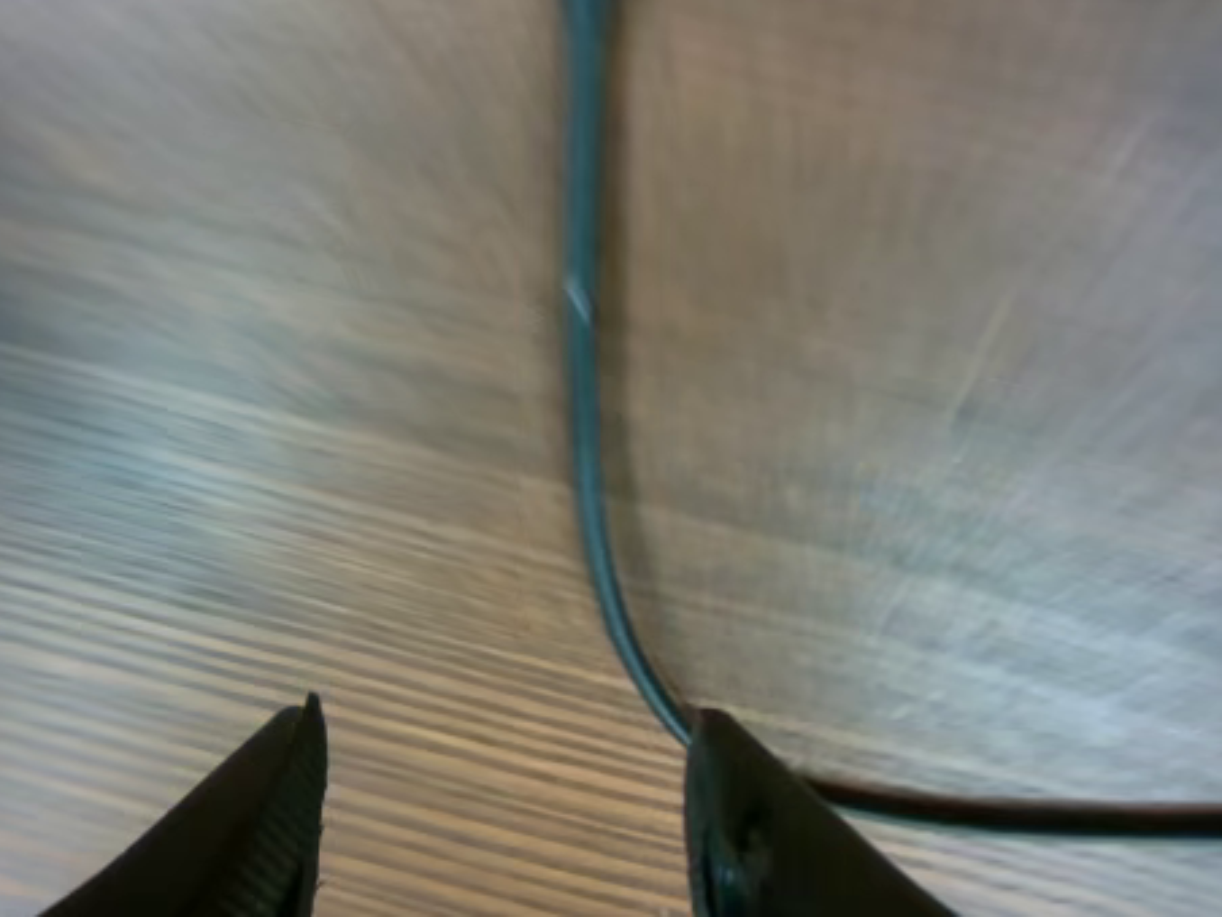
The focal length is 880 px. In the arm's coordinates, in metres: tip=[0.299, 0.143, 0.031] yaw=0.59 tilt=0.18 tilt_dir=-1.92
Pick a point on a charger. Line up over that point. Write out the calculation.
Charger: at (582, 431)
Where the gripper would land: (548, 520)
Error right in the picture: about 0.005 m
Error up in the picture: about 0.016 m
Picture right, in the arm's axes = (cos(yaw), sin(yaw)) = (cos(0.59), sin(0.59)) = (0.831, 0.556)
Picture up, in the arm's axes = (-sin(yaw), cos(yaw)) = (-0.556, 0.831)
Move = error right * picture right + error up * picture up = 0.005 * (0.831, 0.556) + 0.016 * (-0.556, 0.831) = (-0.005, 0.016) m
Target = tip + move = (0.299, 0.143) + (-0.005, 0.016) = (0.294, 0.159) m
Distance to move = sqrt((-0.005)^2 + 0.016^2) = 0.017 m
Already lined up (within 0.02 m)? 0.017 < 0.02, so yes
